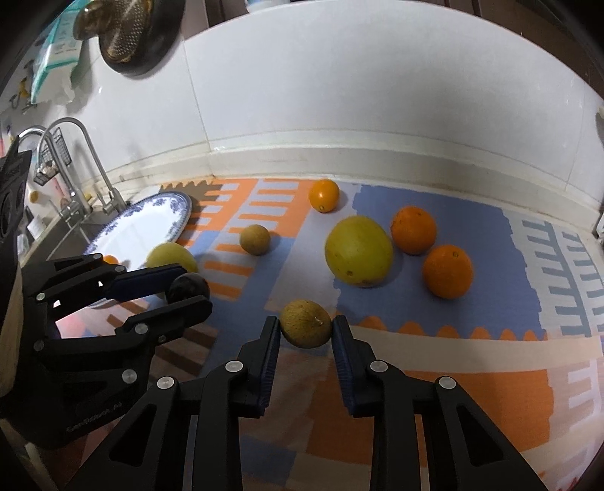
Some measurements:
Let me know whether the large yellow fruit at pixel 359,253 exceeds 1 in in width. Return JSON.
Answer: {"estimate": true}
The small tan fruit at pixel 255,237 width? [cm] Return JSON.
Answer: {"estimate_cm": 2.8}
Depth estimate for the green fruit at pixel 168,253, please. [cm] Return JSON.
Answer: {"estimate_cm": 16.4}
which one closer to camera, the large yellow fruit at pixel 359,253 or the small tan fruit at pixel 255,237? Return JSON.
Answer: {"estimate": "large yellow fruit"}
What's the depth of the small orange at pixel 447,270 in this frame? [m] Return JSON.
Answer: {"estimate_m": 0.137}
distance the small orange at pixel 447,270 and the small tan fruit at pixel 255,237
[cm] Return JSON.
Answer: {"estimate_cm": 15.4}
